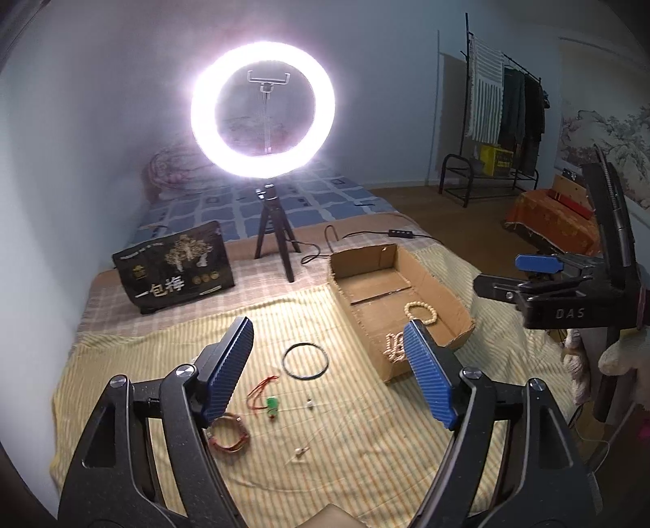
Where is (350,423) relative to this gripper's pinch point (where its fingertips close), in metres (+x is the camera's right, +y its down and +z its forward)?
(0.033, 0.184, 0.144)

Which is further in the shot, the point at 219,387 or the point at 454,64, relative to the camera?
the point at 454,64

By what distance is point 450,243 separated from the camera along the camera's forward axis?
1336 millimetres

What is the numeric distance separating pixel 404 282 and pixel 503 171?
2208 millimetres

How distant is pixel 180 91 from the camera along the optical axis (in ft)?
3.491

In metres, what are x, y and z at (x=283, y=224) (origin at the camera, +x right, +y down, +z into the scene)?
(-0.088, -0.066, 0.513)

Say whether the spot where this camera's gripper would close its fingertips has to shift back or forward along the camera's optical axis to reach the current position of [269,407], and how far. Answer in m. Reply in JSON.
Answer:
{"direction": "forward", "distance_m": 0.157}

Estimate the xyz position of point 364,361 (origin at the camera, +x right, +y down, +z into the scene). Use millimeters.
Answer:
(60, 161, 358)

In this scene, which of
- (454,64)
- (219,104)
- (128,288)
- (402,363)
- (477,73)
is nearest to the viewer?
(402,363)

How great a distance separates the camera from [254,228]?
76.2cm

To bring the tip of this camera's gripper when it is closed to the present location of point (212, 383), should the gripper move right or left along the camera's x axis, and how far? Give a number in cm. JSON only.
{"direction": "left", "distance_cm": 3.9}

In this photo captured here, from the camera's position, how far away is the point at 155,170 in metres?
0.919

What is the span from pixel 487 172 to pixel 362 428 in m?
2.345

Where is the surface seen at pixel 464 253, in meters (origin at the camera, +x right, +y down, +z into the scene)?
(0.778, -0.016, 1.247)

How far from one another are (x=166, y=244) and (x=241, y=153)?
21.8 centimetres

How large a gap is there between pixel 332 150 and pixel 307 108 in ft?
4.848

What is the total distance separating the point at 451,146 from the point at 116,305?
105.32 inches

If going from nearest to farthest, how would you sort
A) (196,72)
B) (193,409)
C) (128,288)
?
(193,409)
(128,288)
(196,72)

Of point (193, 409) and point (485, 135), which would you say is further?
point (485, 135)

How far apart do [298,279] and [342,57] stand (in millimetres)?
1722

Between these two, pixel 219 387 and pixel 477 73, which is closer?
pixel 219 387

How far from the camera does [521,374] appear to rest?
0.969ft

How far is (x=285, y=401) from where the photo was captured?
30.1 cm

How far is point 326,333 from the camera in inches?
15.99

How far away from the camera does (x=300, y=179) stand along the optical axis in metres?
1.209

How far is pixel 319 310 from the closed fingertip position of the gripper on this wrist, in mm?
325

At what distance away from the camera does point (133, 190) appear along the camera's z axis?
0.812m
